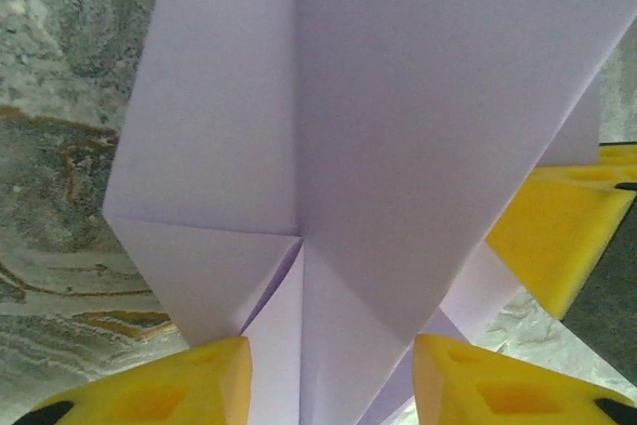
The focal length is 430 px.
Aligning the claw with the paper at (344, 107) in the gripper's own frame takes 0.1 inches to the right and 2.0 inches up.
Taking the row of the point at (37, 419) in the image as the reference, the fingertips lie above it.
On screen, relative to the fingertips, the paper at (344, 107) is higher.
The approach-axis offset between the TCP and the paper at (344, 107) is 0.7 inches.
